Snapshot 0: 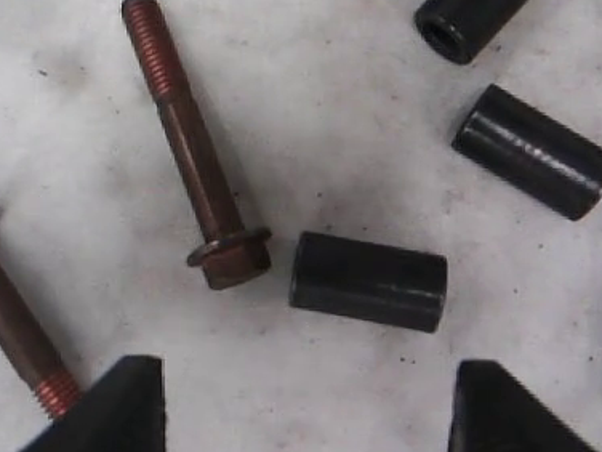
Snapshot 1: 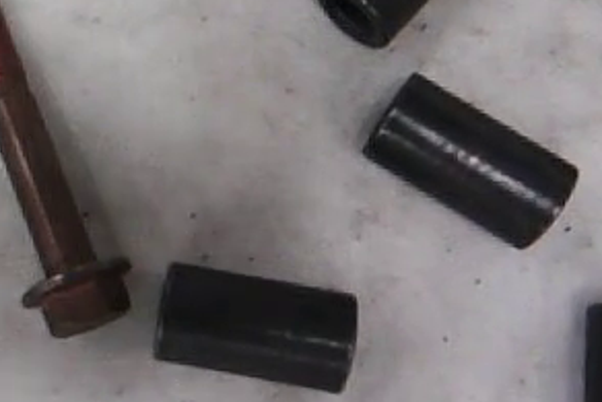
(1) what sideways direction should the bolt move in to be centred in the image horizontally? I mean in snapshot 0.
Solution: right
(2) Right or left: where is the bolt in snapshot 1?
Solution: left
